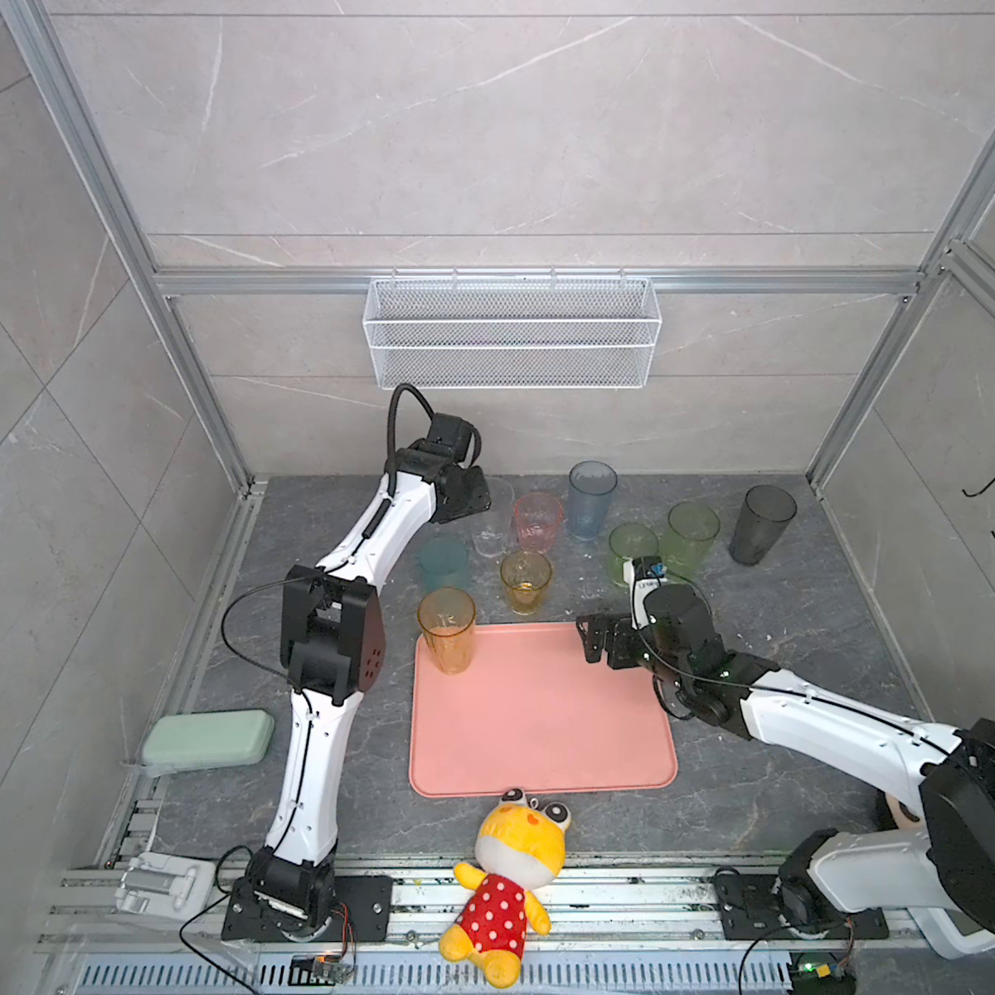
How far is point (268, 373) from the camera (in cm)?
109.0
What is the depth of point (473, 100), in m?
0.768
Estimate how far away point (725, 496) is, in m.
1.215
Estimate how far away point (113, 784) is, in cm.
88.4
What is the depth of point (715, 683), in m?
0.638
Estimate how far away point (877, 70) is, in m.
0.753
